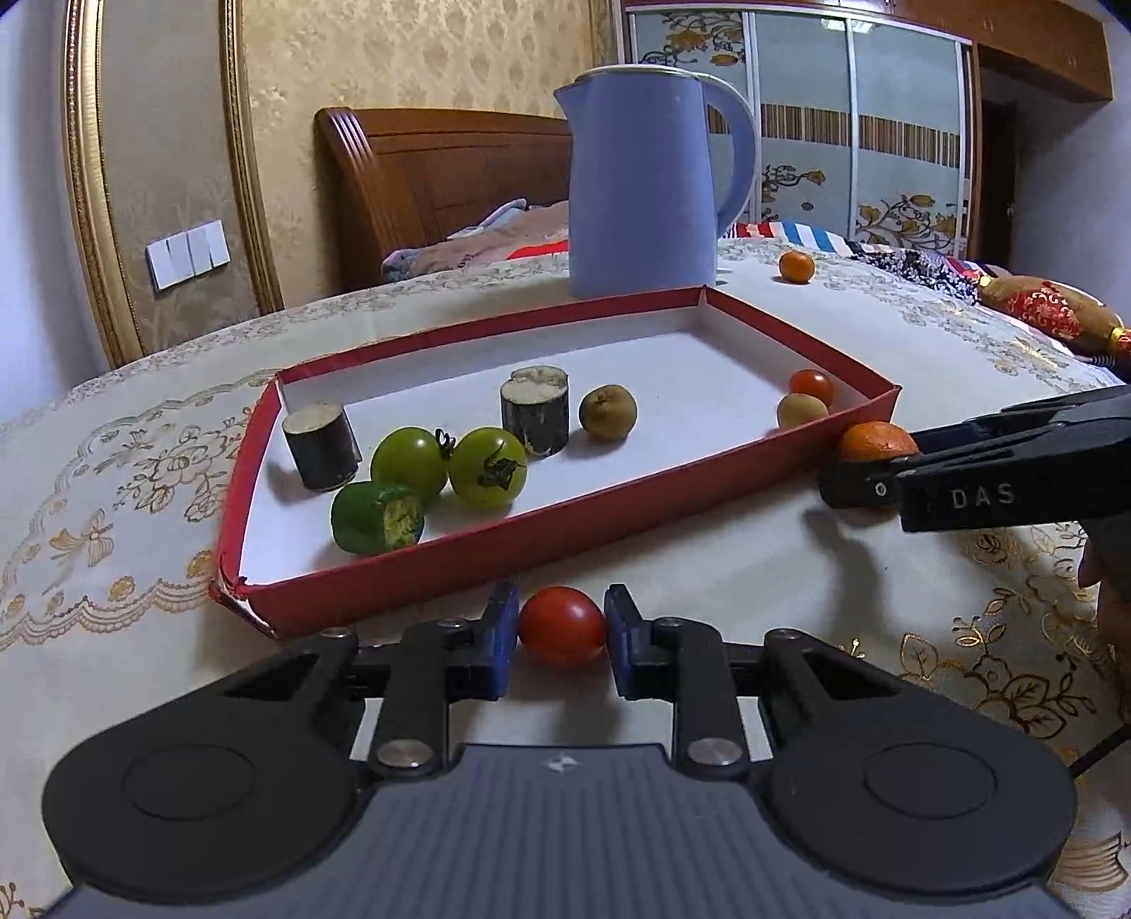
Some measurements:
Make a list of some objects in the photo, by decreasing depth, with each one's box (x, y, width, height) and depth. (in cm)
glass sliding wardrobe: [616, 4, 361, 253], 240.3 cm
wooden bed headboard: [315, 107, 257, 185], 116.8 cm
white wall switch: [203, 221, 27, 46], 80.2 cm
white wall switch: [187, 226, 26, 50], 74.6 cm
white wall switch: [167, 233, 27, 50], 72.3 cm
white wall switch: [146, 240, 31, 51], 69.8 cm
brown round fruit: [778, 250, 37, 34], 53.6 cm
blue electric kettle: [555, 64, 203, 234], 43.1 cm
shallow red white box: [212, 288, 687, 350], 33.0 cm
brown round fruit: [579, 385, 59, 56], 25.4 cm
brown round fruit: [777, 393, 52, 38], 24.7 cm
green tomato: [370, 427, 83, 74], 21.7 cm
green tomato: [449, 428, 78, 80], 20.8 cm
brown round fruit: [838, 421, 82, 41], 20.6 cm
green cucumber piece: [331, 481, 94, 75], 19.2 cm

